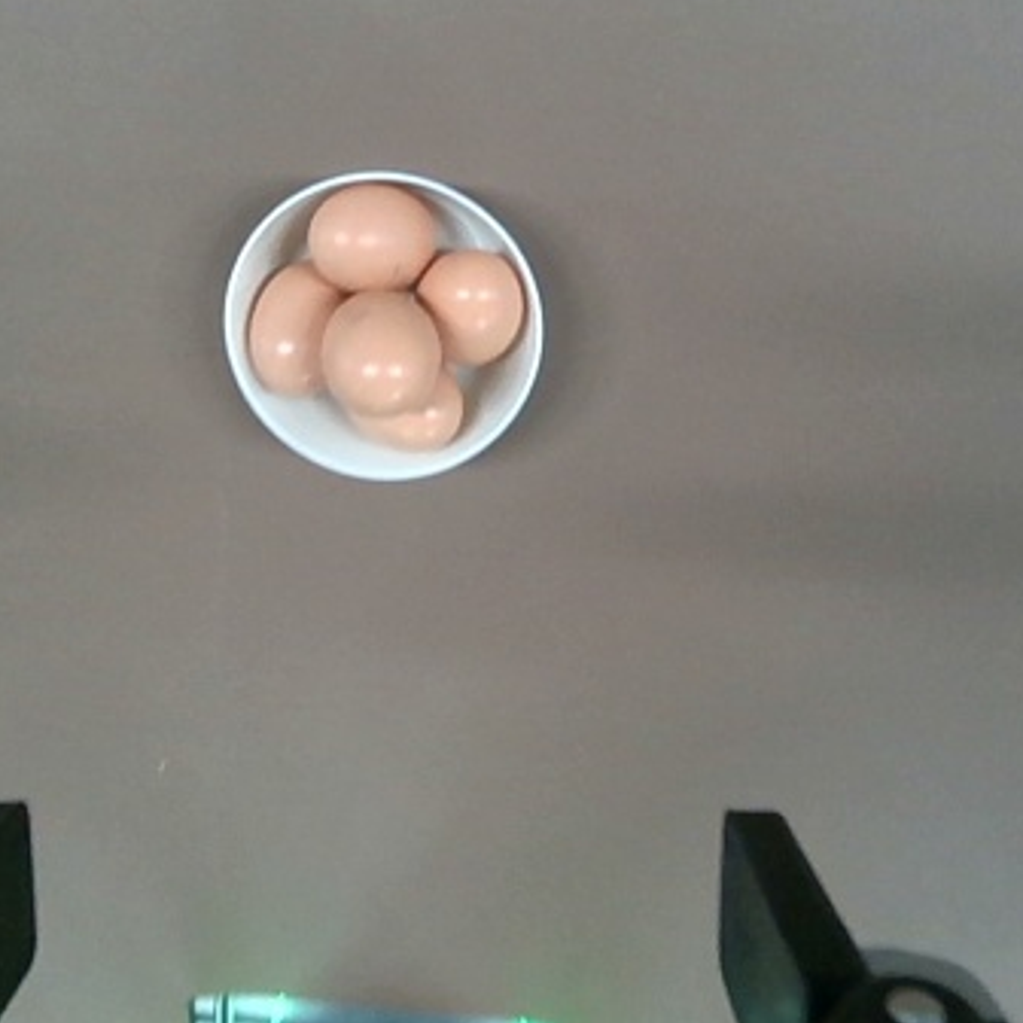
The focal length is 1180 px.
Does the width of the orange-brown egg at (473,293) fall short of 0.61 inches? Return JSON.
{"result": false}
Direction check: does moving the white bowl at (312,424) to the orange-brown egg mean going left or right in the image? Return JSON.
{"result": "right"}
